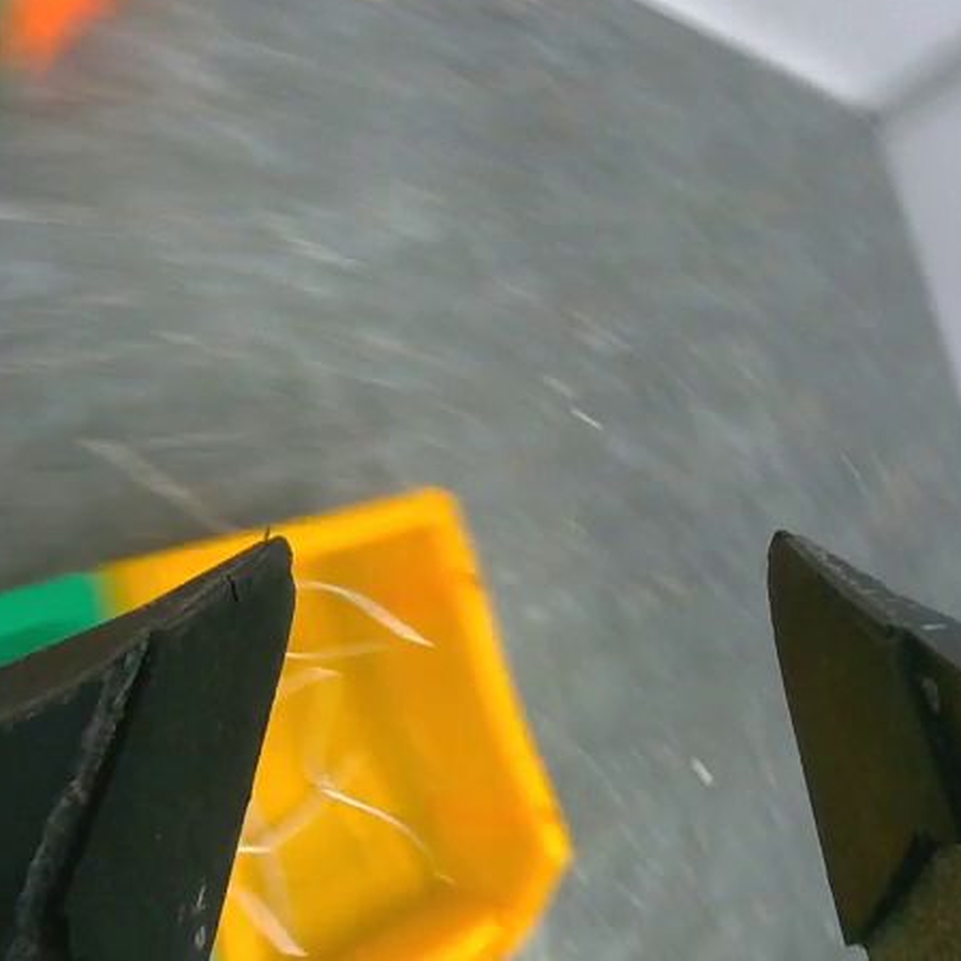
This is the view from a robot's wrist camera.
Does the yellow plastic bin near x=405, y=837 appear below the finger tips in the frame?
yes

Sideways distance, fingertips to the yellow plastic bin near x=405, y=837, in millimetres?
left: 52 mm

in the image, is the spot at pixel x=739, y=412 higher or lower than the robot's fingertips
higher

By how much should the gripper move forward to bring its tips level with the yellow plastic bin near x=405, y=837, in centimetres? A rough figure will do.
around 2 cm

